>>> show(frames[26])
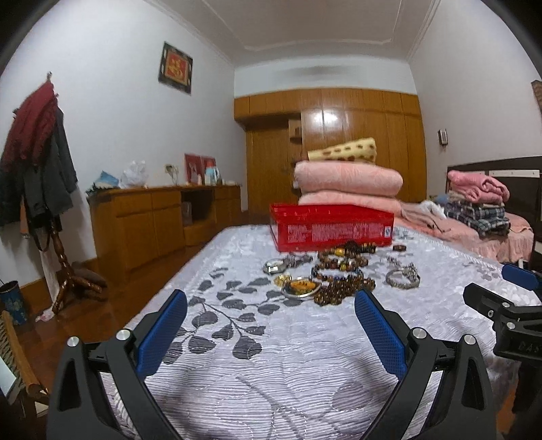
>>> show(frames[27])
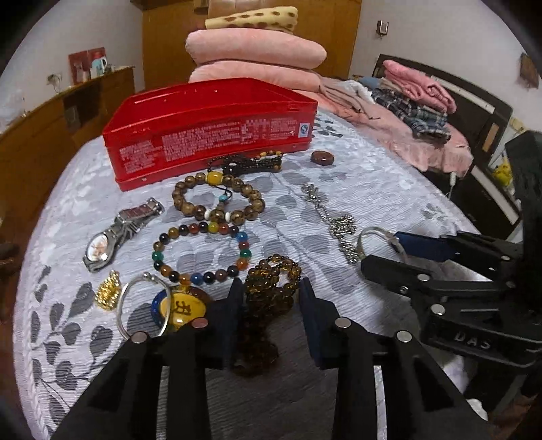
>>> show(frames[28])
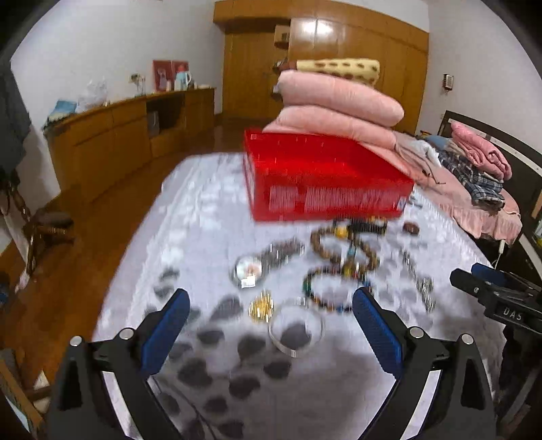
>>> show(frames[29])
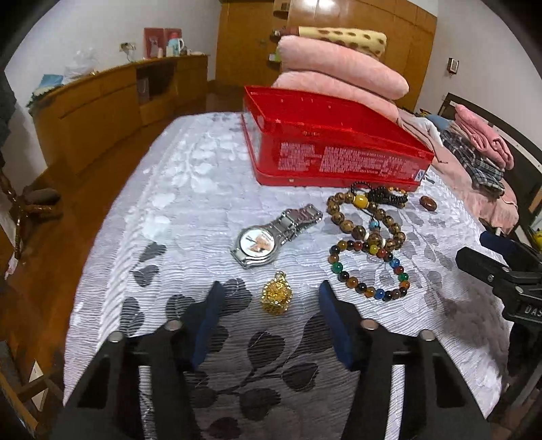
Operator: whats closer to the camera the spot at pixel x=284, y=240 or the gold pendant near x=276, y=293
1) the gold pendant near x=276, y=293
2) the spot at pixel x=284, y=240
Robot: 1
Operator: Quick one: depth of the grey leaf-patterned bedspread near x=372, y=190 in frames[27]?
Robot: 0.2 metres.
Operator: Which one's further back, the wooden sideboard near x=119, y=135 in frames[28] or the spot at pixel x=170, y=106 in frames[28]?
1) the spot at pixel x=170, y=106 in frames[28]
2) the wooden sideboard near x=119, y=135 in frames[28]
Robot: 1
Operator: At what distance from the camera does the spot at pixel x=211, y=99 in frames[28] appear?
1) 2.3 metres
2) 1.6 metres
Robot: 1
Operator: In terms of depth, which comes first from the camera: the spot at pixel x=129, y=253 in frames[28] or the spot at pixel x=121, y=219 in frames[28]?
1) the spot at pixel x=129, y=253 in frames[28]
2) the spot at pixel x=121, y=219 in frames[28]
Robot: 1
